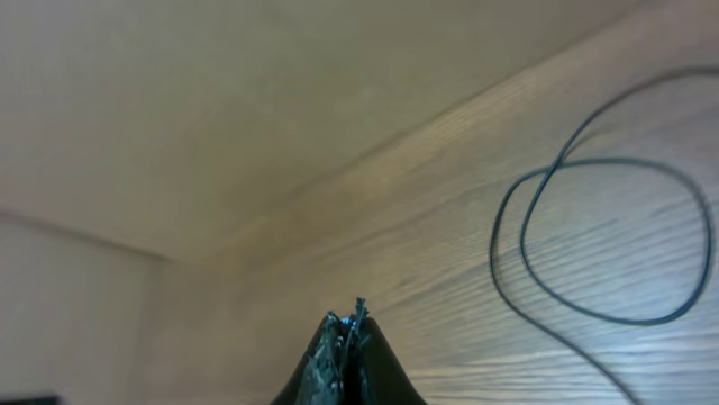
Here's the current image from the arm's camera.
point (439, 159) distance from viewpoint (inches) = 22.7
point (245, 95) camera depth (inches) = 22.2
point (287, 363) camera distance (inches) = 24.1
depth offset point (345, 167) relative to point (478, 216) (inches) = 8.5
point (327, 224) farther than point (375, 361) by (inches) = 24.2
